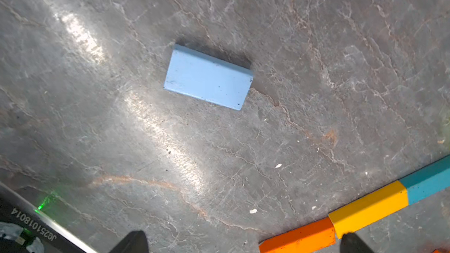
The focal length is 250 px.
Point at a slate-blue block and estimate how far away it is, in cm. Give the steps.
Pixel: (202, 77)
Opposite edges: (169, 66), (247, 92)
Size in the image = sqrt((247 - 169)^2 + (92 - 66)^2) = 82 px
Actual size: about 5.9 cm
Distance from the camera = focal length * actual size / size in the image = 250 * 5.9 / 82 = 18.0 cm
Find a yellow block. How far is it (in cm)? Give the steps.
Pixel: (381, 203)
Opposite edges: (334, 226), (406, 191)
Size in the image = sqrt((406 - 334)^2 + (226 - 191)^2) = 80 px
Actual size: about 8.9 cm
Distance from the camera = focal length * actual size / size in the image = 250 * 8.9 / 80 = 27.8 cm
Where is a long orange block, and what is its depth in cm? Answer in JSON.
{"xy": [305, 239], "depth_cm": 28.0}
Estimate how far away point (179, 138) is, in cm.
20.9
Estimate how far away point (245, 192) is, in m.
0.249
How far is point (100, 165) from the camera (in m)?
0.206
